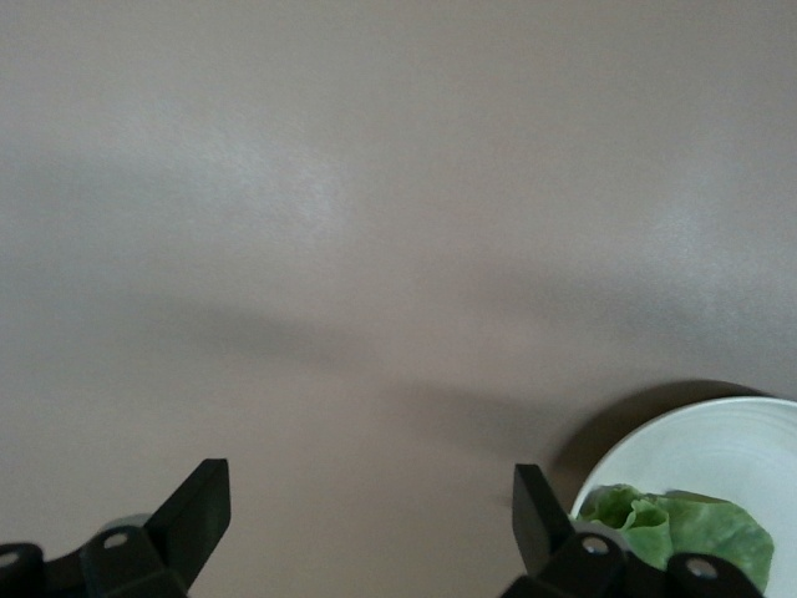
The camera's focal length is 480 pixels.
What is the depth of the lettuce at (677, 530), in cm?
28.8
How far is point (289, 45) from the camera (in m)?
0.28
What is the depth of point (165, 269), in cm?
30.7
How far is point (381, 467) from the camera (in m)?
0.32
